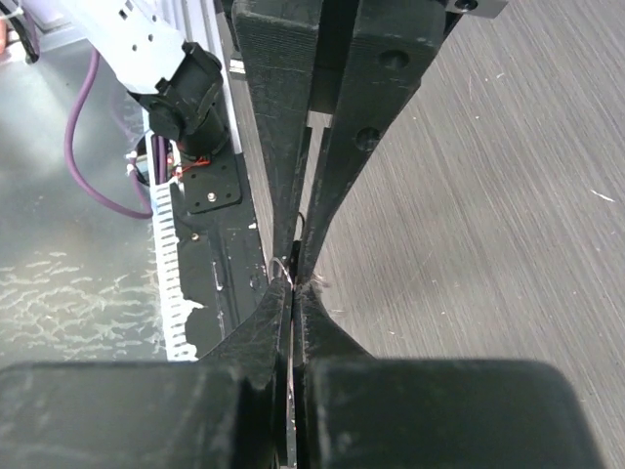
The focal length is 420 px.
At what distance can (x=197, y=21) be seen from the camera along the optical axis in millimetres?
630

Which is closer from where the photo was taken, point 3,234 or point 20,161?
point 3,234

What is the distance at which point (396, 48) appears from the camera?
0.355ft

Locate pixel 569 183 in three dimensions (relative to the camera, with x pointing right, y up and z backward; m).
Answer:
(0.283, 0.056, -0.469)

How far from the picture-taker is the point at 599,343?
0.411 m

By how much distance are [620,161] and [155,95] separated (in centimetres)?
49.8

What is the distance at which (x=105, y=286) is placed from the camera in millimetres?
501

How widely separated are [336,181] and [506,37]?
20.26 inches

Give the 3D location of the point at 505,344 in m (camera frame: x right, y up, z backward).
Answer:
(0.192, -0.110, -0.422)

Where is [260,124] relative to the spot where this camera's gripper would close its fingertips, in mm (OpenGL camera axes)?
(-10, 56, 11)

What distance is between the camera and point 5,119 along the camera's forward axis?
618 mm

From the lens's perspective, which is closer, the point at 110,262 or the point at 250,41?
the point at 250,41

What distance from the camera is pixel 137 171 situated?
551mm

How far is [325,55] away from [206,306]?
398 millimetres

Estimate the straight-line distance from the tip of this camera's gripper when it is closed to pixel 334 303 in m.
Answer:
0.316

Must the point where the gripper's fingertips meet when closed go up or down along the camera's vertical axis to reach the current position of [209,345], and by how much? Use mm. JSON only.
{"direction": "down", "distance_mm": 102}

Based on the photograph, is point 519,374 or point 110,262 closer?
point 519,374

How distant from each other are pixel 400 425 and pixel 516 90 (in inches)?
22.59

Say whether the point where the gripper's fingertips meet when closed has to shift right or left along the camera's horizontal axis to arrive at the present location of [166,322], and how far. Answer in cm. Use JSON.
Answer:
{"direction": "left", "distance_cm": 16.0}

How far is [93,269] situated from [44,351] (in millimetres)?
109

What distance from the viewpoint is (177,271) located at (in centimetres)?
49.6

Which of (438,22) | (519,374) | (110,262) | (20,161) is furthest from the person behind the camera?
(20,161)

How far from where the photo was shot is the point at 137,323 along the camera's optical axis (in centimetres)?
48.0

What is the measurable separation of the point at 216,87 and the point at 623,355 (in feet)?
1.589

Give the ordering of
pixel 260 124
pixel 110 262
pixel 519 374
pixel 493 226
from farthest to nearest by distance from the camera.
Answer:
pixel 110 262
pixel 493 226
pixel 260 124
pixel 519 374

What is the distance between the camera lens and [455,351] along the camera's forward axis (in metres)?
0.426

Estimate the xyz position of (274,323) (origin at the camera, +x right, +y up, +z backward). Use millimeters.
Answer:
(-9, -21, -101)
